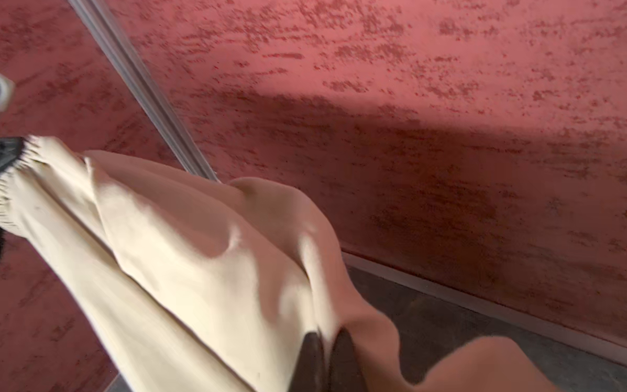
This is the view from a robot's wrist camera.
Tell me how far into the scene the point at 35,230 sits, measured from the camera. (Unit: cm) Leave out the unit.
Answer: 21.8
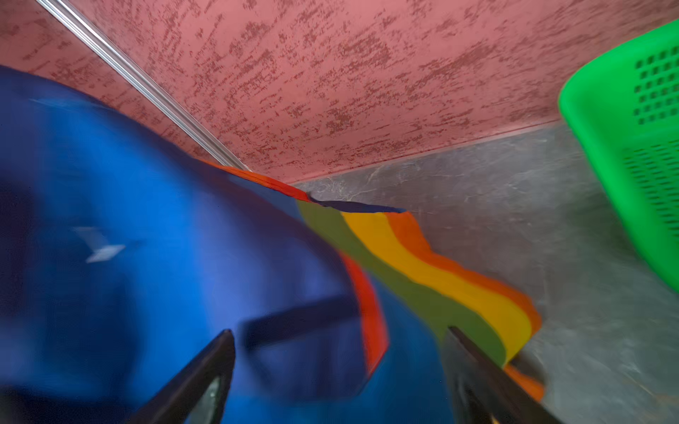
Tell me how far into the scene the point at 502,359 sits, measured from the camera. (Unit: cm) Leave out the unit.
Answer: 19.8
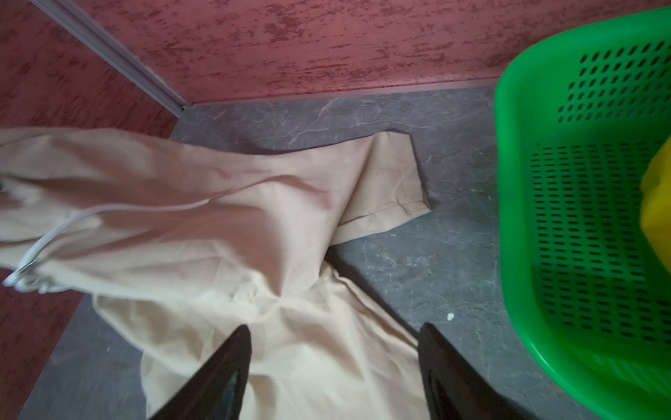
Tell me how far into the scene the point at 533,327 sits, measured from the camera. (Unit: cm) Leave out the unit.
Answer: 13.8
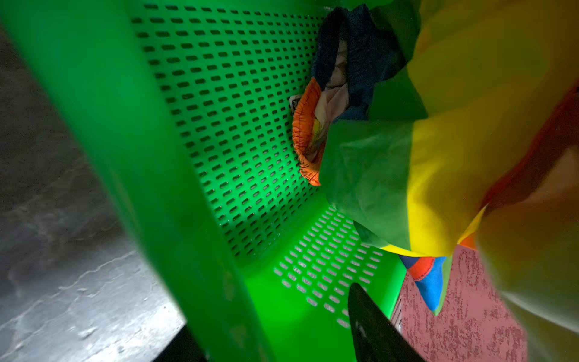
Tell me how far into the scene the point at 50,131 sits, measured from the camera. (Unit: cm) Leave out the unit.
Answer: 9.2
